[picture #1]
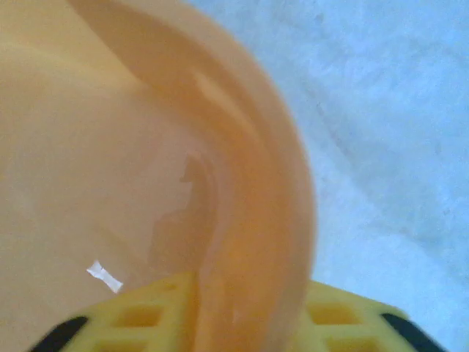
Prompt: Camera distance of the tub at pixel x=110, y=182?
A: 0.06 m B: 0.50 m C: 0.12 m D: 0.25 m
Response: C

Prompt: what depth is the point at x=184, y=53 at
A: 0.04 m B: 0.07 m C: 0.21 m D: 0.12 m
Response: D

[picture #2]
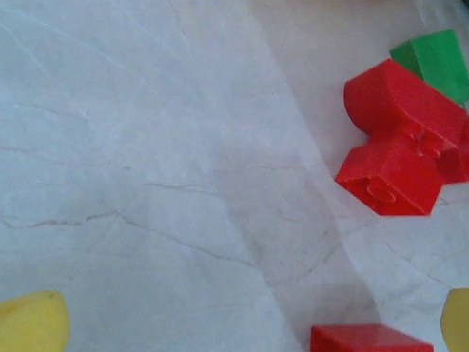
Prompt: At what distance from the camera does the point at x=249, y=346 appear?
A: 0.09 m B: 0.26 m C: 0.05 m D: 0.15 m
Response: D

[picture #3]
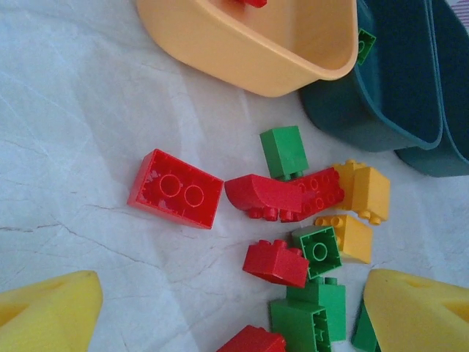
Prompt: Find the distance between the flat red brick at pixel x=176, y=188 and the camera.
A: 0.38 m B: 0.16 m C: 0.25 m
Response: B

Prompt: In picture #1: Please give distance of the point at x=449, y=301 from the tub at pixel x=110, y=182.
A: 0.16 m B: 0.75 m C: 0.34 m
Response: A

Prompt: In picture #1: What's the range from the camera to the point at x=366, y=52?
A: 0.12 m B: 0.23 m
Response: A

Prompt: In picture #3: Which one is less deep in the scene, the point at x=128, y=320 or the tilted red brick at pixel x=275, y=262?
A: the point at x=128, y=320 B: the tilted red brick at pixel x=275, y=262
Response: A

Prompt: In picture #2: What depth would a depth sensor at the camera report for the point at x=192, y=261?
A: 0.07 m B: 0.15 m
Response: B

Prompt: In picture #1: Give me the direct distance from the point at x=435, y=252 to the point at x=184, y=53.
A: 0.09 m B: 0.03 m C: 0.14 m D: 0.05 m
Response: C

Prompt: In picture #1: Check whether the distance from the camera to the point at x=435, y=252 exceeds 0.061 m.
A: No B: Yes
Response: B

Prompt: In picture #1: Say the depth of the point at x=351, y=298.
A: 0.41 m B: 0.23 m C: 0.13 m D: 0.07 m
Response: D

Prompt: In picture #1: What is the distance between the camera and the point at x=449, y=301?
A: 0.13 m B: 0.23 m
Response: A

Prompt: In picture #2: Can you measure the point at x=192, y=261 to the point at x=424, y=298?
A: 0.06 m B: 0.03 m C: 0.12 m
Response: C

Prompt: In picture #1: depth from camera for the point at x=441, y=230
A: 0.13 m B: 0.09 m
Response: A

